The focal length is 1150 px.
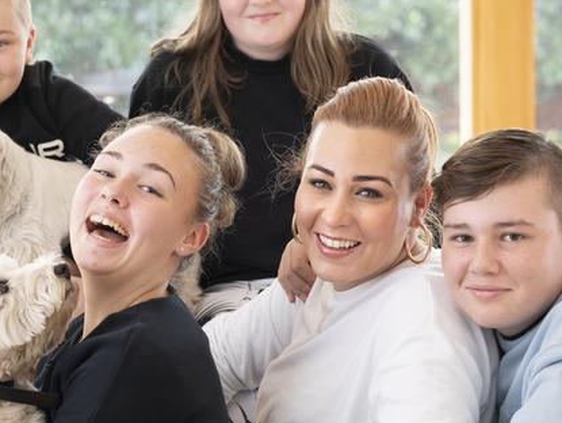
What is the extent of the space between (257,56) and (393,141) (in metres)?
1.10

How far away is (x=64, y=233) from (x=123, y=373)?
1.02 m

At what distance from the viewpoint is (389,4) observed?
5391 millimetres

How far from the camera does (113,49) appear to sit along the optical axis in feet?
17.3

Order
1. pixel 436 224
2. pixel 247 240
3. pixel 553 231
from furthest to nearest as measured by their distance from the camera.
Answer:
pixel 247 240, pixel 436 224, pixel 553 231

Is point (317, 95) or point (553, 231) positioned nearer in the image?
point (553, 231)

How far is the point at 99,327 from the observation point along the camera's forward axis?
1685 millimetres

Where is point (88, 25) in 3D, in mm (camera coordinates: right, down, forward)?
(-874, -847, 5227)

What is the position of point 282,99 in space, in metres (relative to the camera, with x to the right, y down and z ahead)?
(0.00, -0.28, 2.85)

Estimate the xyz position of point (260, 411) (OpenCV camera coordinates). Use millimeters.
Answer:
(-35, 341, 1959)

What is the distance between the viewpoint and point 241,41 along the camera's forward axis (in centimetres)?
286

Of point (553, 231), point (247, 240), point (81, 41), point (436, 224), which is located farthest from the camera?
point (81, 41)

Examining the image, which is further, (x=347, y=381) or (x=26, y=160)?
(x=26, y=160)

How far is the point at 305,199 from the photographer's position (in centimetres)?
191

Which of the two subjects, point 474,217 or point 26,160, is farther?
point 26,160

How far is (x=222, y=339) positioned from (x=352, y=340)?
1.38 ft

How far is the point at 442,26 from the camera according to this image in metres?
5.45

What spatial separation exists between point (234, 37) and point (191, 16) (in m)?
0.22

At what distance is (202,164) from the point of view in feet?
6.31

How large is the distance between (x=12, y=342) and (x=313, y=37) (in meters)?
1.38

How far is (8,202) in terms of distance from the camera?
2.51m

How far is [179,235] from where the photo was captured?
1.88 metres

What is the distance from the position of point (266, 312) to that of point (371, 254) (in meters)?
0.34
